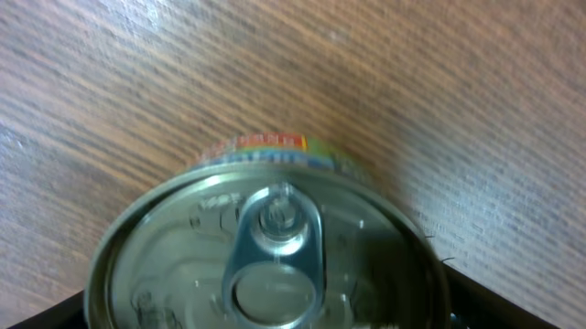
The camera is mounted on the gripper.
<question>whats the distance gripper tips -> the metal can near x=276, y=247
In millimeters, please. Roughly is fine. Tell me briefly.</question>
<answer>Around 37mm to the metal can near x=276, y=247.</answer>
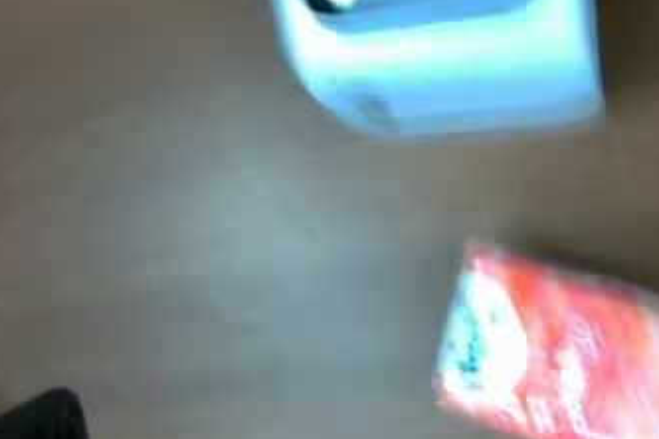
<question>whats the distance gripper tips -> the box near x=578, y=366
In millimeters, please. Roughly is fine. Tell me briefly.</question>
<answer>Around 117mm to the box near x=578, y=366.</answer>
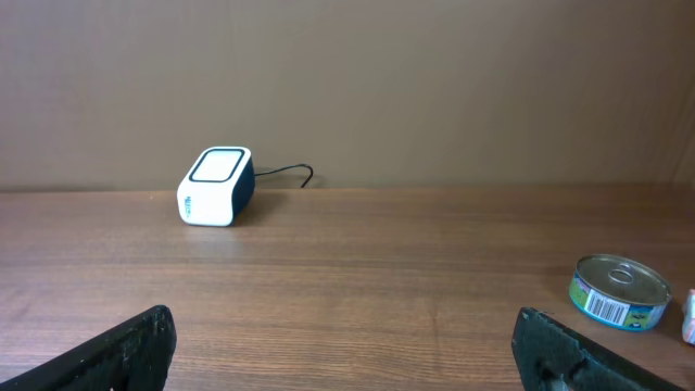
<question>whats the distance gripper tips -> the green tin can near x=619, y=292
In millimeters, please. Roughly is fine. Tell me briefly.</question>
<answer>Around 353mm to the green tin can near x=619, y=292.</answer>
